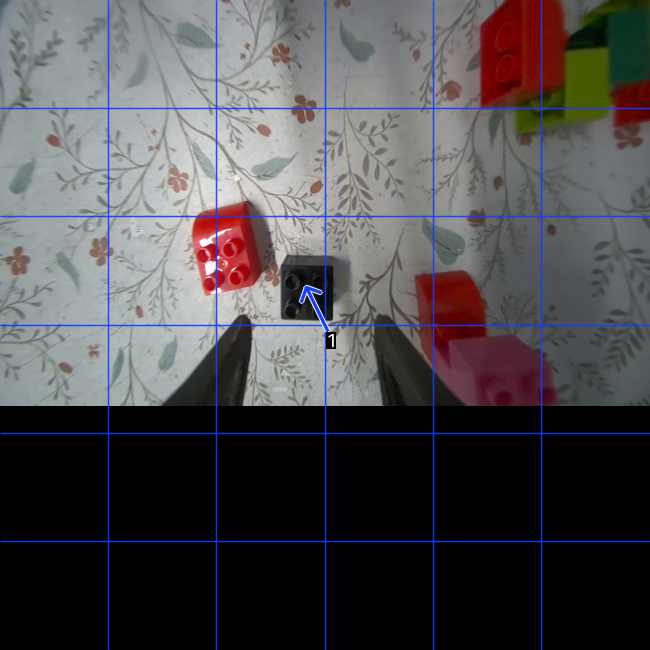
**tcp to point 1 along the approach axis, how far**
0.038 meters

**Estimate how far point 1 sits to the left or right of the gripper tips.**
Left: 0.006 meters

